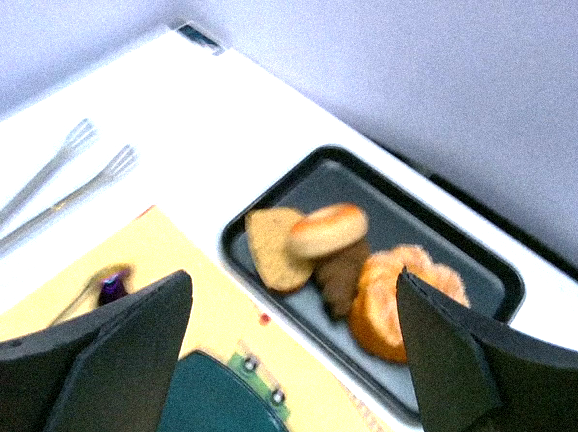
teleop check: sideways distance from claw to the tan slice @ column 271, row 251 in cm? 4.3 to the left
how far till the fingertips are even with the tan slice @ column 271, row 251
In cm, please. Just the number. 20.4
